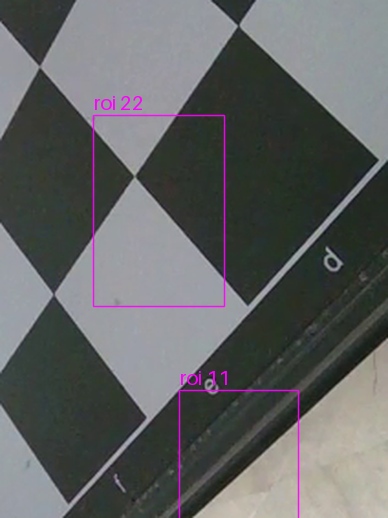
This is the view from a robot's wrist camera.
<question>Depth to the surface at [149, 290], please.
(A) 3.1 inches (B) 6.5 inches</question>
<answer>B</answer>
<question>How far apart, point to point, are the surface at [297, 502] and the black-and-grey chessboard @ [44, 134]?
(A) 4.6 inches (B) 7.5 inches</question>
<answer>A</answer>
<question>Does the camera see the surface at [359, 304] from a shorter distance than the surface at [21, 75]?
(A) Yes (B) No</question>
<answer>A</answer>
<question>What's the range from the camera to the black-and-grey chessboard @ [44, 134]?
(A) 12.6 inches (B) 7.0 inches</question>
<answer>B</answer>
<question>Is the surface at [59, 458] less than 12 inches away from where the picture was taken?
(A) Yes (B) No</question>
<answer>A</answer>
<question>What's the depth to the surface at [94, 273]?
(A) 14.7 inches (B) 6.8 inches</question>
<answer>B</answer>
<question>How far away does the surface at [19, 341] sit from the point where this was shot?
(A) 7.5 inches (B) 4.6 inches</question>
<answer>A</answer>
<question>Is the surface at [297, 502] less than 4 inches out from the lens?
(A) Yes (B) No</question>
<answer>B</answer>
